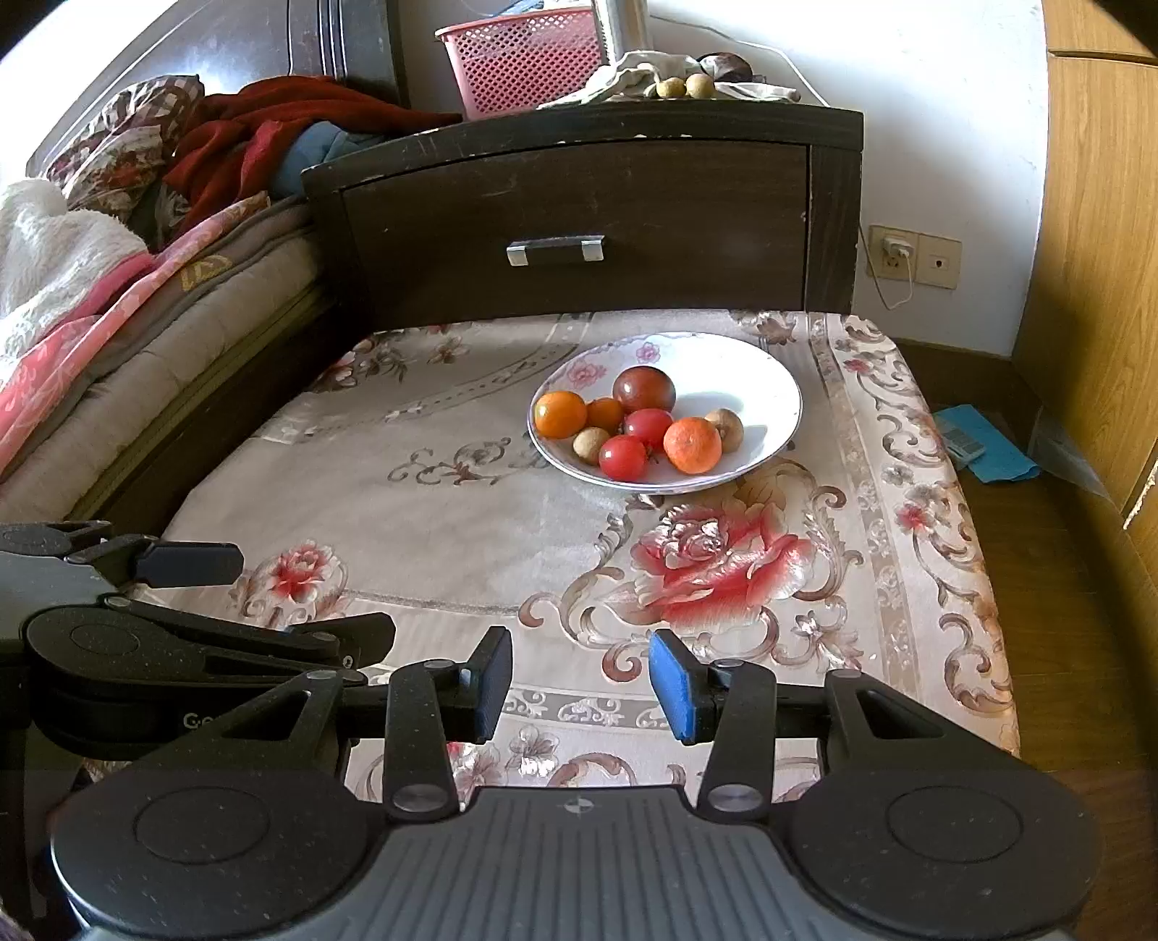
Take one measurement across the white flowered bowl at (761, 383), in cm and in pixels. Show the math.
Real size ≈ 18.2 cm
Edge pixels: (527, 426), (803, 401)
Size in pixels = √((803 − 527)² + (426 − 401)²) = 277 px
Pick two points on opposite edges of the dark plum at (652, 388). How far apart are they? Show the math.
Real size ≈ 4.3 cm
Edge pixels: (612, 392), (675, 386)
Size in pixels = √((675 − 612)² + (392 − 386)²) = 63 px
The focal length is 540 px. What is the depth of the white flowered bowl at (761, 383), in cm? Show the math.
Distance = focal length × real size ÷ size in pixels = 540 × 18.2 ÷ 277 = 35.5 cm
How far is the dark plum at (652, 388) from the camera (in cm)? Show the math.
Distance = focal length × real size ÷ size in pixels = 540 × 4.3 ÷ 63 = 36.9 cm
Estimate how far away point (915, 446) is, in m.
0.32
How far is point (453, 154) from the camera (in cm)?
40.9
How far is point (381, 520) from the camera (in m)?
0.36
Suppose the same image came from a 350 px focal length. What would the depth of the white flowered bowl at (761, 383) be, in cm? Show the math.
Distance = focal length × real size ÷ size in pixels = 350 × 18.2 ÷ 277 = 23.0 cm
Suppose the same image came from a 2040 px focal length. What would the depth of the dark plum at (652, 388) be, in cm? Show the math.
Distance = focal length × real size ÷ size in pixels = 2040 × 4.3 ÷ 63 = 139.2 cm
